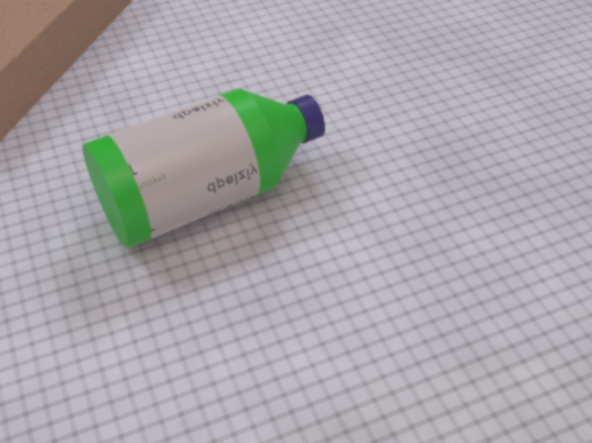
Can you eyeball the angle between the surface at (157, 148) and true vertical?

71°

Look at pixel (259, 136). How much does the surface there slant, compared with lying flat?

46°

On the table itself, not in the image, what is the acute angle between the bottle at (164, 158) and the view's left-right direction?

30°

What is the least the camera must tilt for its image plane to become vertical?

47°

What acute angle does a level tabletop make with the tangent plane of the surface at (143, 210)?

73°

